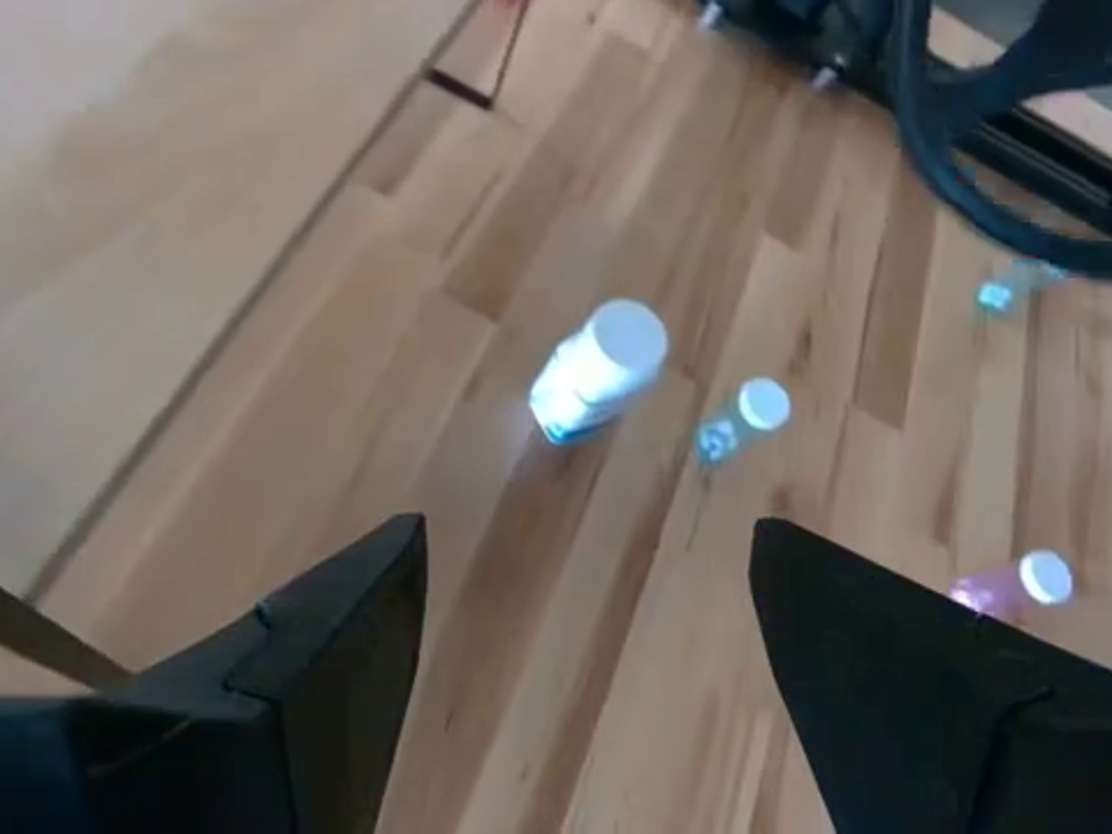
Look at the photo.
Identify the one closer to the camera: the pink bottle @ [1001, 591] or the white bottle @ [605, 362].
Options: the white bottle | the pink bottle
the white bottle
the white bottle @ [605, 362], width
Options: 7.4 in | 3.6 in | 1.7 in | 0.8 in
1.7 in
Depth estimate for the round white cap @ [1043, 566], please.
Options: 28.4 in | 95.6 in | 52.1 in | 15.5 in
15.5 in
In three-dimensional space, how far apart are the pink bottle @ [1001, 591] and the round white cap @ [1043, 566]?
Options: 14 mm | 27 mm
27 mm
